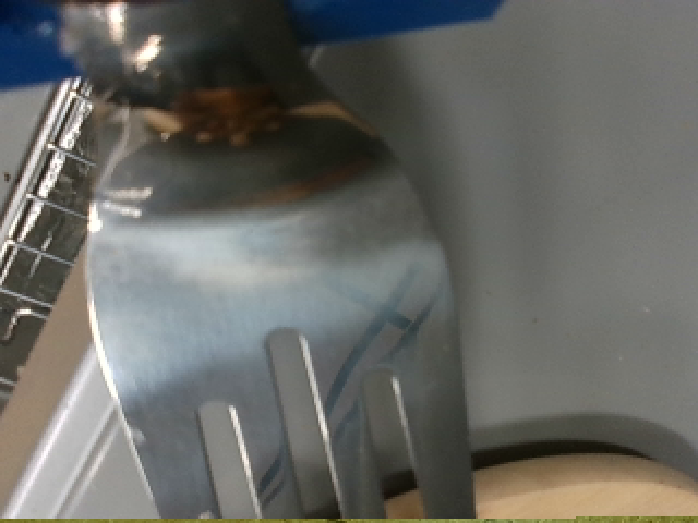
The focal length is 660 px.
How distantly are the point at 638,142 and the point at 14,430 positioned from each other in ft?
0.424

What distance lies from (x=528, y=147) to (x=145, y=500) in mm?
100

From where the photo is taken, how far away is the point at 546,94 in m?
0.112

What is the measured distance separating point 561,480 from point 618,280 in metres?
0.041

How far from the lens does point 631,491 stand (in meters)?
0.136

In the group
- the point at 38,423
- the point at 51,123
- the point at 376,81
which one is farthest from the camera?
the point at 51,123

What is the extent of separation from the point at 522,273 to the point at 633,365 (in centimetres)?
3.9

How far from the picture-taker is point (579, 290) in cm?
13.3

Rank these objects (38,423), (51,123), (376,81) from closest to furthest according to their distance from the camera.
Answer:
(376,81) → (38,423) → (51,123)

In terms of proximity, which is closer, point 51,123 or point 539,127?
point 539,127

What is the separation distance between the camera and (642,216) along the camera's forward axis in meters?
0.128

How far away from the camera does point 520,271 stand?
127 mm

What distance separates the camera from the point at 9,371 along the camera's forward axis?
0.782 feet

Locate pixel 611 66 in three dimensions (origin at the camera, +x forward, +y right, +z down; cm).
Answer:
(11.2, 4.2, -3.2)

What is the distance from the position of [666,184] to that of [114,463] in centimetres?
11.6

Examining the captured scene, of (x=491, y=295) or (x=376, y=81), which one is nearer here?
(x=376, y=81)

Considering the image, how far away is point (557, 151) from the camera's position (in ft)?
0.385

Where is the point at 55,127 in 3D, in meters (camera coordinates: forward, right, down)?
(0.252, -0.114, -0.049)

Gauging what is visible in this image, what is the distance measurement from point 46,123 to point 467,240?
0.197 metres

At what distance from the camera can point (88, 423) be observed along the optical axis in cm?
12.3

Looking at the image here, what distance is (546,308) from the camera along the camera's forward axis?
0.436 feet

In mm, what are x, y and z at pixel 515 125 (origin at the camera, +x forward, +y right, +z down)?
(114, 27, -23)

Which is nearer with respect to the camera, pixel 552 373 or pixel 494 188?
pixel 494 188
